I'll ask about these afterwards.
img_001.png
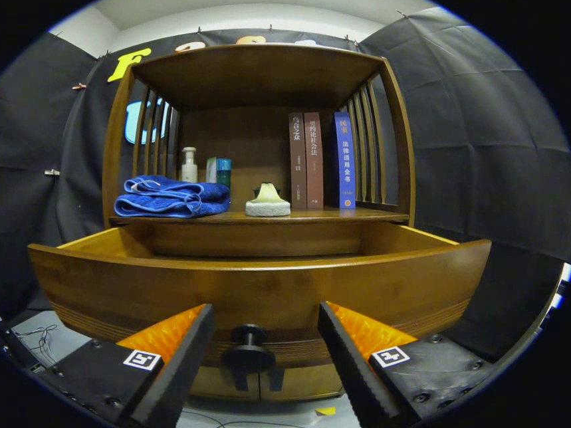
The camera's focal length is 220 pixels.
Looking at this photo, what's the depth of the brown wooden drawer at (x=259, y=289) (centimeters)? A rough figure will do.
The brown wooden drawer at (x=259, y=289) appears at a camera distance of 14 cm.
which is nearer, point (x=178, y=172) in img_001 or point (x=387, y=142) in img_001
In the depth comparison of point (x=178, y=172) in img_001 and point (x=387, y=142) in img_001, the closer one is point (x=178, y=172) in img_001.
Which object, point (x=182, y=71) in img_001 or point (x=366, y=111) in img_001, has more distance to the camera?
Between point (x=182, y=71) in img_001 and point (x=366, y=111) in img_001, the one lying at greater depth is point (x=366, y=111) in img_001.
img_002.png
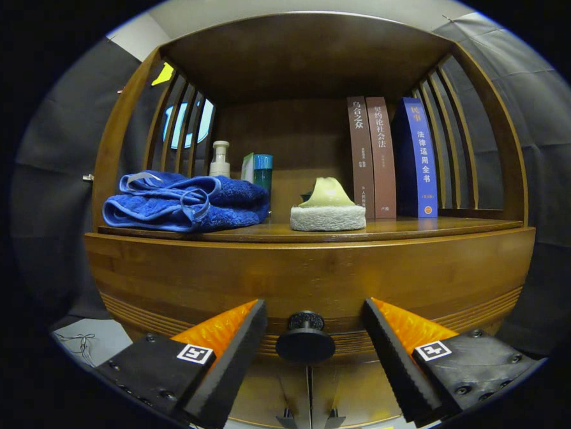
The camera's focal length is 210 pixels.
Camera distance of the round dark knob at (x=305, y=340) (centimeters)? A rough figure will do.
From the lens, the round dark knob at (x=305, y=340) is about 11 cm away.
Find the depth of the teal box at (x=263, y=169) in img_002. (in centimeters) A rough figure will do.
The distance from the camera to the teal box at (x=263, y=169) in img_002 comes out to 40 cm.
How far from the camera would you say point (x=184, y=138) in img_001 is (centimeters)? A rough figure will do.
Relative to the camera, point (x=184, y=138) in img_001 sits at a depth of 61 cm.
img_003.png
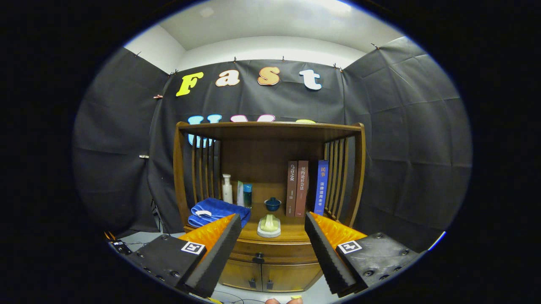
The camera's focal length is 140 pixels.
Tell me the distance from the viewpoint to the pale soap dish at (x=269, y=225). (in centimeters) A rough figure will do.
Looking through the camera, the pale soap dish at (x=269, y=225) is about 38 cm away.
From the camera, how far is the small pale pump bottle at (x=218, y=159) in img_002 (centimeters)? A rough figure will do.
The distance from the camera to the small pale pump bottle at (x=218, y=159) in img_002 is 41 cm.
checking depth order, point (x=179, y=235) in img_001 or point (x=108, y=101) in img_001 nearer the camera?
Weighing point (x=179, y=235) in img_001 against point (x=108, y=101) in img_001 for camera distance, the nearer is point (x=179, y=235) in img_001.
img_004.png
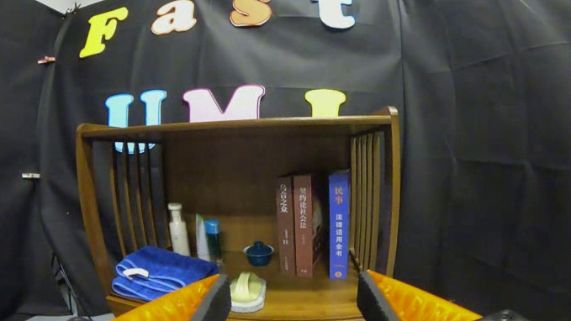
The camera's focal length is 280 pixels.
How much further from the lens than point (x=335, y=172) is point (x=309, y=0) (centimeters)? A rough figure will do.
The depth of point (x=309, y=0) minus the depth of point (x=335, y=172) comes out to 46 cm.
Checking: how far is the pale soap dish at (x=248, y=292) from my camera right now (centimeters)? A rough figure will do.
The picture puts the pale soap dish at (x=248, y=292) at a depth of 45 cm.
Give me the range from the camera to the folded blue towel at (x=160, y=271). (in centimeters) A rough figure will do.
The folded blue towel at (x=160, y=271) sits 47 cm from the camera.
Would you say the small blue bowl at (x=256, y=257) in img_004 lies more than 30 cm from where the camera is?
yes
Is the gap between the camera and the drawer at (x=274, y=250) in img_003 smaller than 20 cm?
no
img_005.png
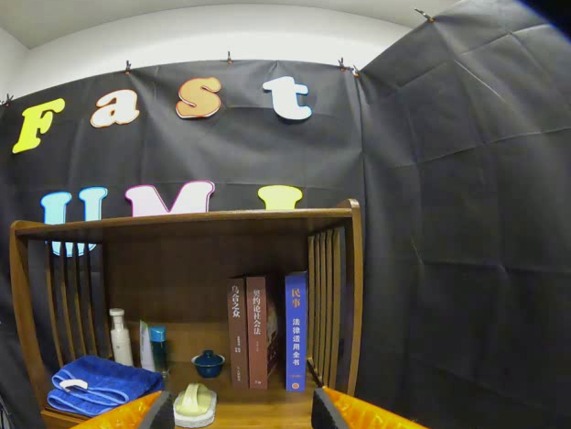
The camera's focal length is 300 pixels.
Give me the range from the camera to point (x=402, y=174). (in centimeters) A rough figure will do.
The depth of point (x=402, y=174) is 104 cm.
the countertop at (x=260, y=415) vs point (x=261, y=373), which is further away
As for the countertop at (x=260, y=415) and point (x=261, y=373), the farther away is point (x=261, y=373).
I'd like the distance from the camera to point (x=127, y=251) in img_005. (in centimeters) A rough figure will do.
The camera is separated from point (x=127, y=251) in img_005 by 69 cm.
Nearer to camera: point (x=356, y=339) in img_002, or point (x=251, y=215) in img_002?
The nearer to the camera, of point (x=356, y=339) in img_002 and point (x=251, y=215) in img_002, is point (x=356, y=339) in img_002.
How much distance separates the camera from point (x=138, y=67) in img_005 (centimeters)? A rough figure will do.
Point (x=138, y=67) in img_005 is at a depth of 113 cm.
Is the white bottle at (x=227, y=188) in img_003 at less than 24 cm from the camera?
no
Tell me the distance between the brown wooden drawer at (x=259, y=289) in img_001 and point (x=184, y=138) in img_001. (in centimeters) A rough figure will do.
Measured point to point, the brown wooden drawer at (x=259, y=289) in img_001 and point (x=184, y=138) in img_001 are 66 cm apart.
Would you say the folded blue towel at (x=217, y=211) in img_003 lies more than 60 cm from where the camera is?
no
